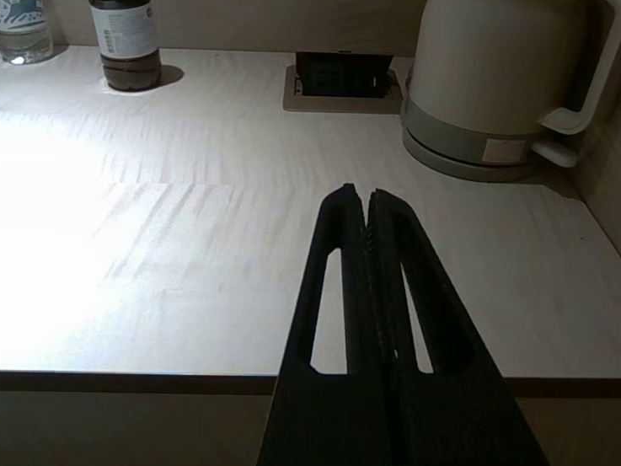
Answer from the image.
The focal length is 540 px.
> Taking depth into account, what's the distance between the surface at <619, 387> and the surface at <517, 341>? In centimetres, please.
approx 6.5 cm
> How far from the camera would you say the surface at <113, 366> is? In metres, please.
0.329 m, roughly.
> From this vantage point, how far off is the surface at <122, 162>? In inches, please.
It's roughly 19.9 in from the lens.
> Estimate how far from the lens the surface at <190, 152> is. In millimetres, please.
Looks like 523 mm.
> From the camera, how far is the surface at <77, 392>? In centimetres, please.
Its depth is about 33.2 cm.
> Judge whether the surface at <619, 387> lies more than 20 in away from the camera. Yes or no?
no
